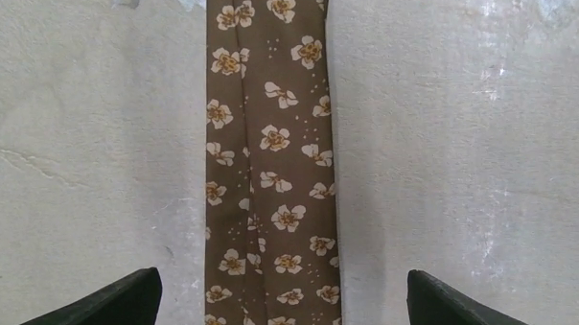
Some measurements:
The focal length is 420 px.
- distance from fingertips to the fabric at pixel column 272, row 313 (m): 0.041
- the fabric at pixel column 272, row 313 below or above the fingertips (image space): below
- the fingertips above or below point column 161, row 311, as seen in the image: above
